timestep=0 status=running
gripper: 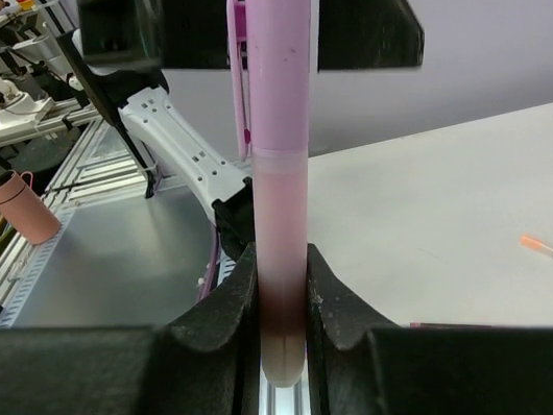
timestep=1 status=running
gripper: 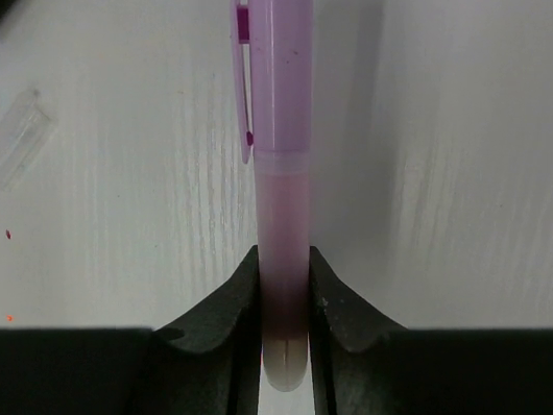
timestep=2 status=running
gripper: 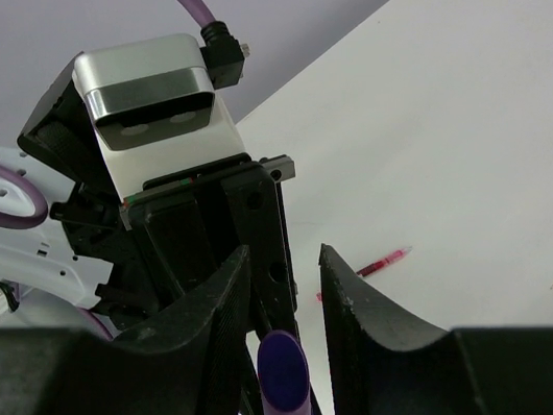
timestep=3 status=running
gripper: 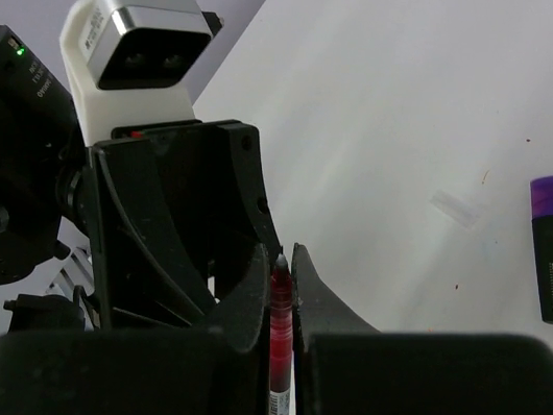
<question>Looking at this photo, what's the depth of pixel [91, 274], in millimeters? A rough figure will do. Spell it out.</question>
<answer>Six hundred thirty-three millimetres.</answer>
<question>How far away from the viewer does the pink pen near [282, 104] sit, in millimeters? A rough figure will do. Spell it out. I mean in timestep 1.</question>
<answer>Ninety millimetres.</answer>
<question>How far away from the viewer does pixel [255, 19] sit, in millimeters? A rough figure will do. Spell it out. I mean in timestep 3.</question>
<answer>Seven hundred thirty-one millimetres.</answer>
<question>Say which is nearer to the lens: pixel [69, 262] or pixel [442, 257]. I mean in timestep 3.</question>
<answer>Pixel [442, 257].</answer>
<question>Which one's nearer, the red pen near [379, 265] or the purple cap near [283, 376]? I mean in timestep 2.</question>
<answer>The purple cap.</answer>
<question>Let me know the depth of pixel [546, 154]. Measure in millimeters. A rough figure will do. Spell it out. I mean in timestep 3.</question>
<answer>Three hundred thirteen millimetres.</answer>
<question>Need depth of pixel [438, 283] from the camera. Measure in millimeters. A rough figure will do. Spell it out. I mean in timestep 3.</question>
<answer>Three hundred eighteen millimetres.</answer>
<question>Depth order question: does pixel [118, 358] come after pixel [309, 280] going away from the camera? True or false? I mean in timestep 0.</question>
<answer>False.</answer>
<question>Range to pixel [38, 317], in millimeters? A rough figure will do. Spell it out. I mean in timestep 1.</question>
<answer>One hundred eighty-two millimetres.</answer>
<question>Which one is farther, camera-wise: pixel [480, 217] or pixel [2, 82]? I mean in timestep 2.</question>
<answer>Pixel [2, 82].</answer>
